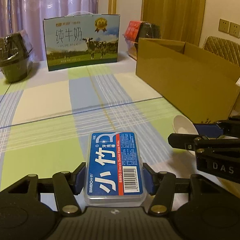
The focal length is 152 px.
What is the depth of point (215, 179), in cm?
20.3
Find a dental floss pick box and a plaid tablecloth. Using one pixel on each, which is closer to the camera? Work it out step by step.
Dental floss pick box: at (114, 165), depth: about 13.6 cm
Plaid tablecloth: at (36, 113), depth: about 31.7 cm
Depths: 13.6 < 31.7
Closer: dental floss pick box
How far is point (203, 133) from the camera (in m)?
0.178
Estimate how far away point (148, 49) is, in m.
0.379
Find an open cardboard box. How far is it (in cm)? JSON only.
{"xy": [188, 84], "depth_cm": 28.9}
